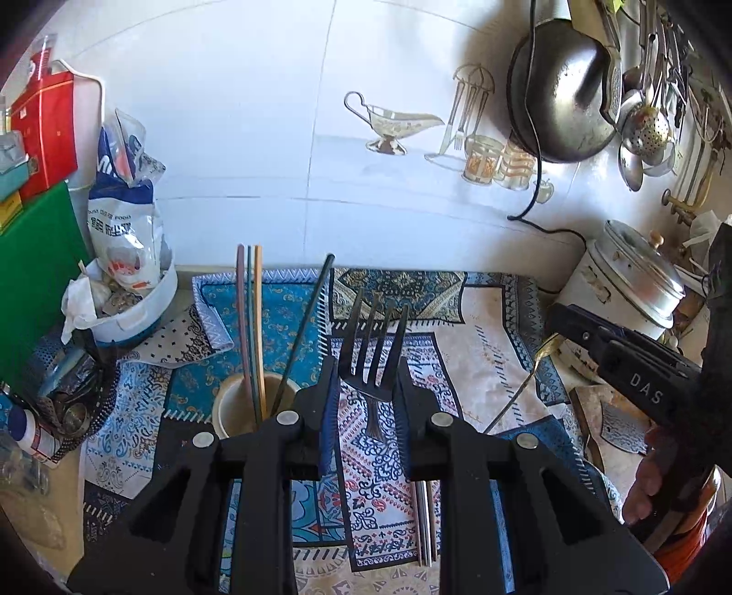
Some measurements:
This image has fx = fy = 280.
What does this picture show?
It shows a cluttered kitchen counter seen from a gripper's camera, with tableware on a patterned cloth and cookware hanging by a tiled wall.
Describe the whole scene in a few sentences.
A black gripper holds a dark fork above a counter covered with a patchwork-patterned cloth, where a cup of chopsticks stands. A pan and metal utensils hang on the right near a lidded pot, and a basket and assorted containers sit on the left. At the right edge, a hand is holding another black gripper marked DAS.
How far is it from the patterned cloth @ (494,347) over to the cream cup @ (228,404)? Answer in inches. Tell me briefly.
Close to 16.8 inches.
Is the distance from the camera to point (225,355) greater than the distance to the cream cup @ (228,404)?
Yes
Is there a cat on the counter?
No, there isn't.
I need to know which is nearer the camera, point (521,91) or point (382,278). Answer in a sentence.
Pretty sure it's point (521,91).
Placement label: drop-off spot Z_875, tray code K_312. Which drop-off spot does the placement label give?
The drop-off spot is Z_875.
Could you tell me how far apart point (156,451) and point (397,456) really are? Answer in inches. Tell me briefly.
About 11.8 inches.
